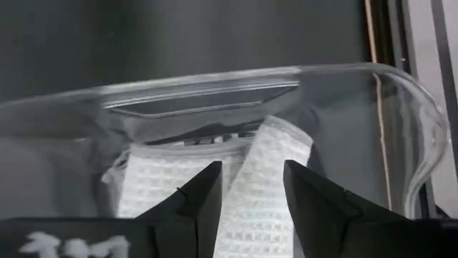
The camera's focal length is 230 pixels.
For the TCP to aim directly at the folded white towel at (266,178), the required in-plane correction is 1.1 centimetres right and 1.9 centimetres down.
